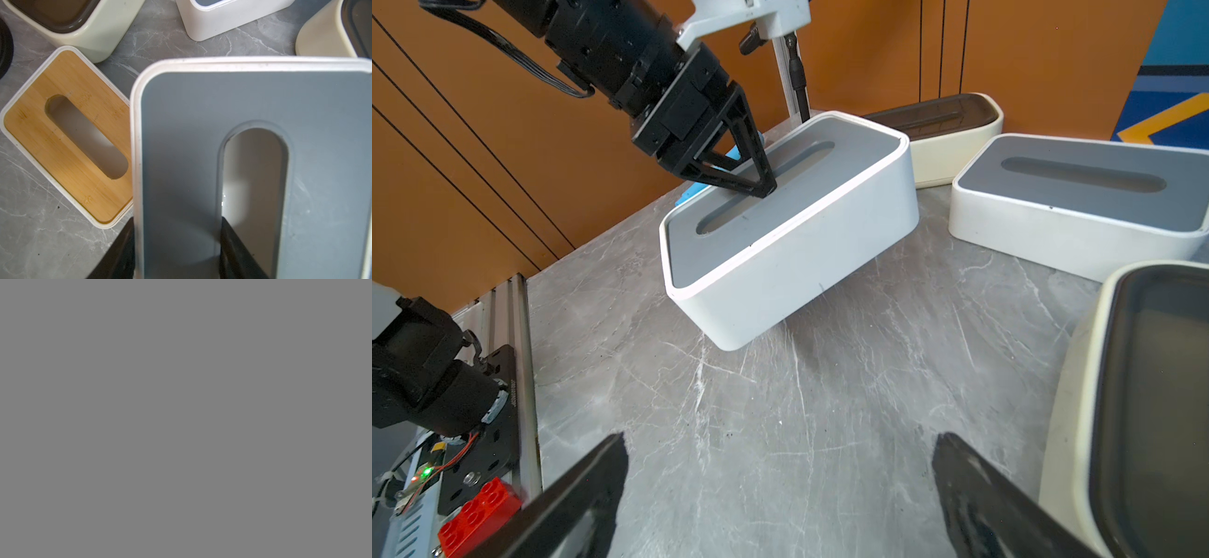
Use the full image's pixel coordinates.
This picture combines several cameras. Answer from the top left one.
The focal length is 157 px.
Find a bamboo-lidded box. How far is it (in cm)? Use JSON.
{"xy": [66, 135], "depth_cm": 18.5}
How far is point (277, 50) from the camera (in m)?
0.245
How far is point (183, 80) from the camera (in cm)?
7.4
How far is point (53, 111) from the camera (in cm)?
18.8
